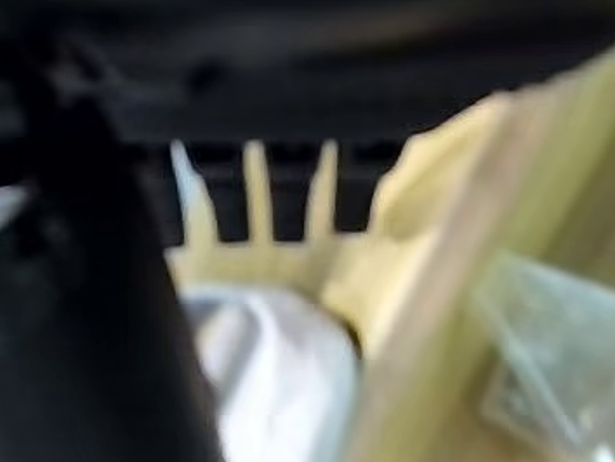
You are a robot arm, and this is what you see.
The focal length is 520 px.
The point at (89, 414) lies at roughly 6.3 cm from the camera.
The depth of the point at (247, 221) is 16.9 cm.
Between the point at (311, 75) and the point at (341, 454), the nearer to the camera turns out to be the point at (311, 75).
